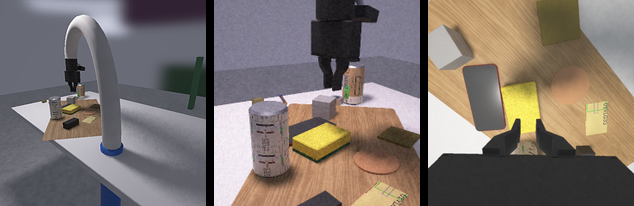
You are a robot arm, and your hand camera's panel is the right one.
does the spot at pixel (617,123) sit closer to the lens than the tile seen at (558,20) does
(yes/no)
no
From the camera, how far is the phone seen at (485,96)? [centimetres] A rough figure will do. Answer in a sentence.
The phone seen at (485,96) lies at roughly 25 cm from the camera.
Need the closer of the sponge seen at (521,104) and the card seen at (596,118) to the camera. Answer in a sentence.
Of the sponge seen at (521,104) and the card seen at (596,118), the lower depth value goes to the sponge.
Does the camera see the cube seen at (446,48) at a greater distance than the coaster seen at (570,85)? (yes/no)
no
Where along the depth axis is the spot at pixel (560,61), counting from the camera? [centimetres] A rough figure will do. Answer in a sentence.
The distance between the lens and the spot at pixel (560,61) is 25 cm.
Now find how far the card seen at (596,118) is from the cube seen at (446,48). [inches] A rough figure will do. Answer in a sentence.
Between the cube seen at (446,48) and the card seen at (596,118), the distance is 14 in.
